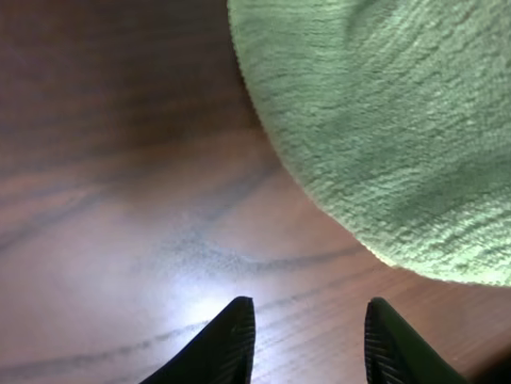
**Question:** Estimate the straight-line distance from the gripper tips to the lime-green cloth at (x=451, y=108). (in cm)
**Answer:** about 8 cm

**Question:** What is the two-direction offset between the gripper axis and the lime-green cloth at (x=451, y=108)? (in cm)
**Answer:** right 5 cm, then up 5 cm

